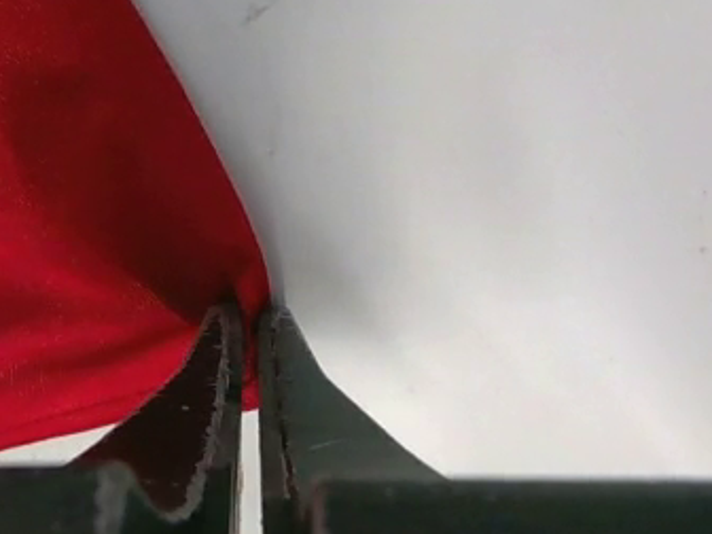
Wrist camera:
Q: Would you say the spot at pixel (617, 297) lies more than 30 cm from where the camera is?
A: no
